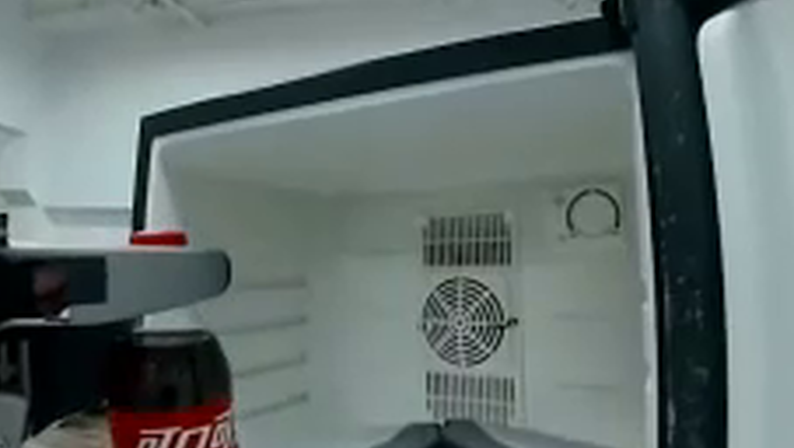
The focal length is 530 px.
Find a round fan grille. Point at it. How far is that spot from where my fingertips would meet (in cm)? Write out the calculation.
Where the fingertips would meet: pixel (407, 407), depth ~ 10.7 cm
Round fan grille: pixel (466, 327), depth ~ 47.0 cm
Forward = object depth - fingertip depth = 47.0 - 10.7 = 36.3 cm
Right of the fingertips ~ 3.2 cm
Down from the fingertips ~ 10.1 cm
Total distance = sqrt(forward**2 + right**2 + down**2) = sqrt(36.3**2 + 3.2**2 + 10.1**2) = 37.8 cm
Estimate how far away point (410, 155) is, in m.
0.403
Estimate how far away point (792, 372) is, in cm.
13.3
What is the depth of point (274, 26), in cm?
430.7
